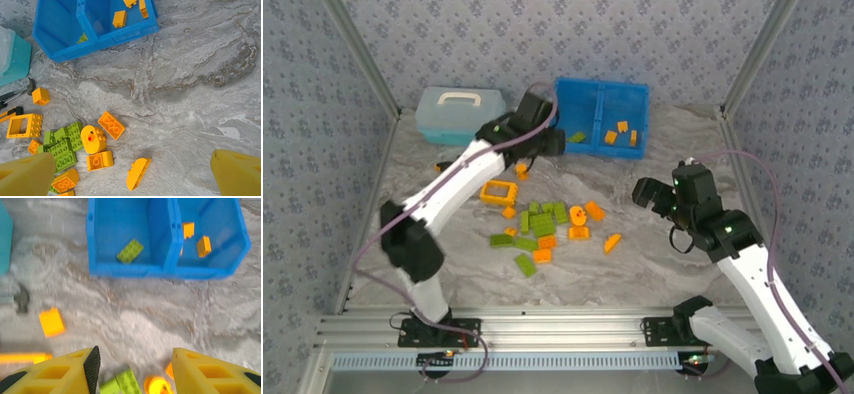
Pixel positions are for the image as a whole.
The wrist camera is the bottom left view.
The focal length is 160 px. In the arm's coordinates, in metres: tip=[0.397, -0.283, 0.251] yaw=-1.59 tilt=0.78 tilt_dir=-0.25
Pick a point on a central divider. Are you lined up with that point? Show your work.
Central divider: pixel (176, 234)
Spot straight below the gripper: (108, 350)
Offset right in the picture ≈ 0.101 m
Offset up in the picture ≈ 0.191 m
Picture right, in the arm's axes = (cos(yaw), sin(yaw)) = (cos(-1.59), sin(-1.59)) = (-0.019, -1.000)
Picture up, in the arm's axes = (-sin(yaw), cos(yaw)) = (1.000, -0.019)
Move = offset right * picture right + offset up * picture up = 0.101 * (-0.019, -1.000) + 0.191 * (1.000, -0.019) = (0.189, -0.105) m
Target = tip + move = (0.397, -0.283) + (0.189, -0.105) = (0.586, -0.388) m
Distance to move = sqrt(0.189^2 + (-0.105)^2) = 0.216 m
Lined up (within 0.02 m)? 0.216 >= 0.02, so no
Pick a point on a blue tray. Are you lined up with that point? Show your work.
Blue tray: pixel (130, 270)
Spot straight below the gripper: (108, 350)
Offset right in the picture ≈ 0.032 m
Offset up in the picture ≈ 0.146 m
Picture right, in the arm's axes = (cos(yaw), sin(yaw)) = (cos(-1.59), sin(-1.59)) = (-0.019, -1.000)
Picture up, in the arm's axes = (-sin(yaw), cos(yaw)) = (1.000, -0.019)
Move = offset right * picture right + offset up * picture up = 0.032 * (-0.019, -1.000) + 0.146 * (1.000, -0.019) = (0.145, -0.035) m
Target = tip + move = (0.397, -0.283) + (0.145, -0.035) = (0.542, -0.318) m
Distance to move = sqrt(0.145^2 + (-0.035)^2) = 0.149 m
Lined up (within 0.02 m)? 0.149 >= 0.02, so no
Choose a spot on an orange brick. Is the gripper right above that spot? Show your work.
Orange brick: pixel (52, 321)
Spot straight below the gripper: (108, 350)
Offset right in the picture ≈ -0.102 m
Offset up in the picture ≈ 0.048 m
Picture right, in the arm's axes = (cos(yaw), sin(yaw)) = (cos(-1.59), sin(-1.59)) = (-0.019, -1.000)
Picture up, in the arm's axes = (-sin(yaw), cos(yaw)) = (1.000, -0.019)
Move = offset right * picture right + offset up * picture up = -0.102 * (-0.019, -1.000) + 0.048 * (1.000, -0.019) = (0.050, 0.101) m
Target = tip + move = (0.397, -0.283) + (0.050, 0.101) = (0.447, -0.182) m
Distance to move = sqrt(0.050^2 + 0.101^2) = 0.113 m
Lined up (within 0.02 m)? 0.113 >= 0.02, so no
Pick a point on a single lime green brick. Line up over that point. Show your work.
Single lime green brick: pixel (130, 251)
Spot straight below the gripper: (108, 350)
Offset right in the picture ≈ 0.040 m
Offset up in the picture ≈ 0.214 m
Picture right, in the arm's axes = (cos(yaw), sin(yaw)) = (cos(-1.59), sin(-1.59)) = (-0.019, -1.000)
Picture up, in the arm's axes = (-sin(yaw), cos(yaw)) = (1.000, -0.019)
Move = offset right * picture right + offset up * picture up = 0.040 * (-0.019, -1.000) + 0.214 * (1.000, -0.019) = (0.213, -0.044) m
Target = tip + move = (0.397, -0.283) + (0.213, -0.044) = (0.610, -0.327) m
Distance to move = sqrt(0.213^2 + (-0.044)^2) = 0.217 m
Lined up to begin with (within 0.02 m)? 0.217 >= 0.02, so no
